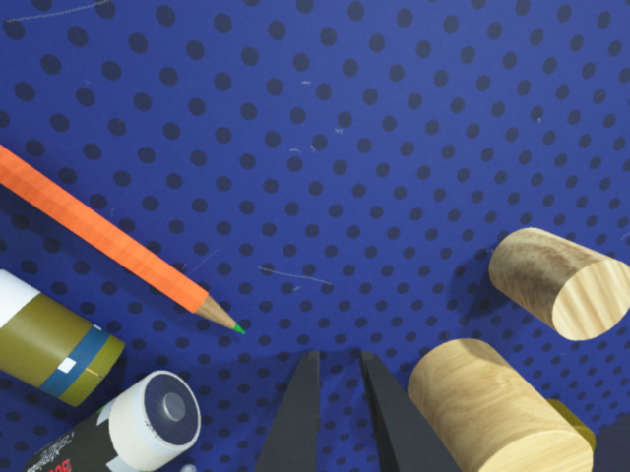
How far does the pencil at [107, 238] sit from the battery at [128, 431]? Reply in plain English. -> They're about 70 mm apart.
How far does the spot at [549, 279] sit from the cylinder at [492, 413]? Reply in plain English. -> They're about 56 mm apart.
How far does the spot at [401, 335] sit from the spot at [493, 190]? Reply in plain English. -> They're about 79 mm apart.
How far does the spot at [160, 47] sit from the spot at [621, 207]? Reply in plain English. -> They're about 206 mm apart.
How far does the spot at [576, 141] sit from the spot at [390, 209]? Reply in plain English. -> They're about 85 mm apart.
Identify whichever of the battery at [128, 431] and the spot at [401, 335] lies farther from the camera. Reply in plain English. -> Looks like the spot at [401, 335].
In this image, is the spot at [549, 279] over 230 mm away from the camera? (Y/N) -> N.
